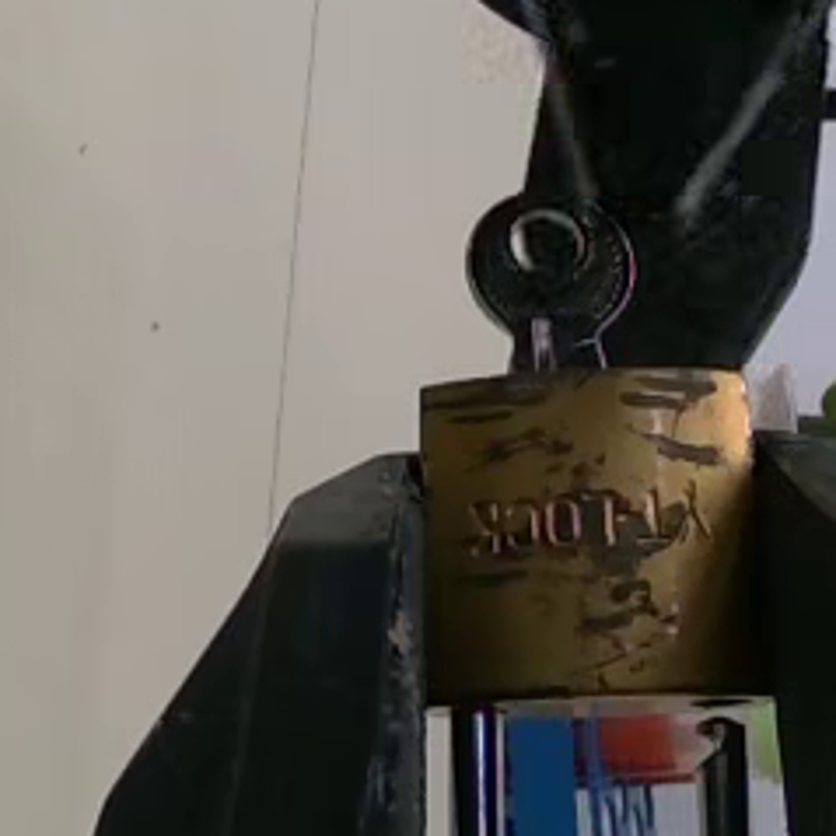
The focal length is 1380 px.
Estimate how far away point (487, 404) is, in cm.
9.6
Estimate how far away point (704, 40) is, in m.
0.09
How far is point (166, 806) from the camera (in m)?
0.07
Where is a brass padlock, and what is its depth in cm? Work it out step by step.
Position in the image: (589, 487)
Edges: (588, 373), (598, 698)
Size in pixels = sqrt((598 - 588)^2 + (698 - 373)^2) = 325 px
Real size: about 2.2 cm
Depth = focal length * real size / size in pixels = 1380 * 2.2 / 325 = 9.3 cm
